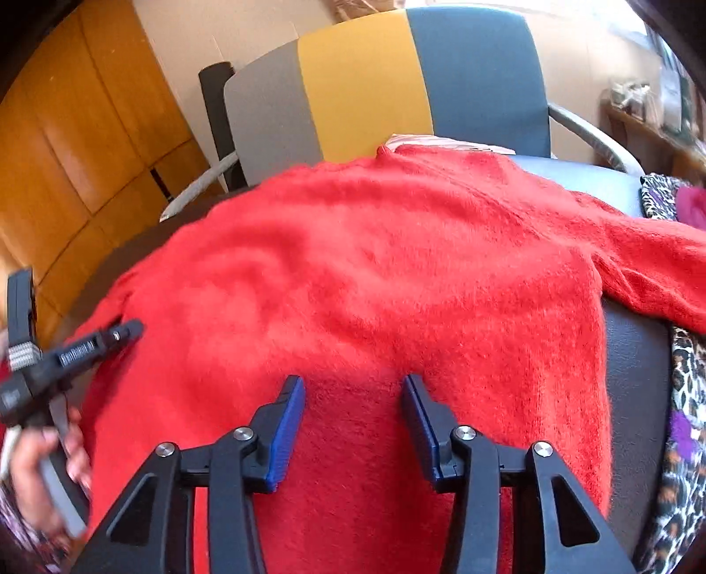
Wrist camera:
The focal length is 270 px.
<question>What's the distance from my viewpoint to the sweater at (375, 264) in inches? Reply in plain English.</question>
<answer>About 7.0 inches.</answer>
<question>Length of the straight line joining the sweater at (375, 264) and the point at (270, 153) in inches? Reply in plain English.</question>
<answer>I'd say 38.0 inches.</answer>
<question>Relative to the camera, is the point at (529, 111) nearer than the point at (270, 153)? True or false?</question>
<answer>true</answer>
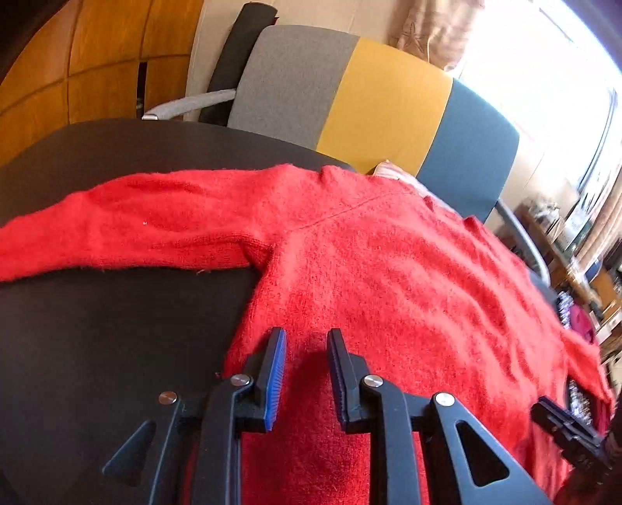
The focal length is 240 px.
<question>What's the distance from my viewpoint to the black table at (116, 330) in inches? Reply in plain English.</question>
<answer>About 4.7 inches.</answer>
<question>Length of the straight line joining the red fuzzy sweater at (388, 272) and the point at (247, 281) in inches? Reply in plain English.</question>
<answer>I'd say 4.5 inches.</answer>
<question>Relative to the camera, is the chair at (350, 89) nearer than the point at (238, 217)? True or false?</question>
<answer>false</answer>
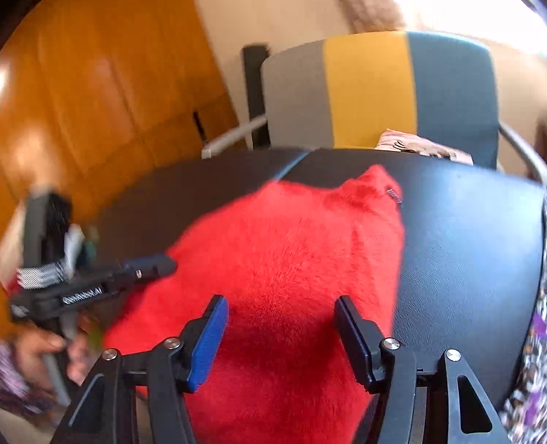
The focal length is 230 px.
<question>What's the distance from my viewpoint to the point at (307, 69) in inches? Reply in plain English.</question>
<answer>About 34.3 inches.</answer>
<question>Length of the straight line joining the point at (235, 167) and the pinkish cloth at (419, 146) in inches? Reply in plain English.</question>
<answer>I'd say 25.3 inches.</answer>
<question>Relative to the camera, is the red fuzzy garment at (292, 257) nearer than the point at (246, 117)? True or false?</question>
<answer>true</answer>
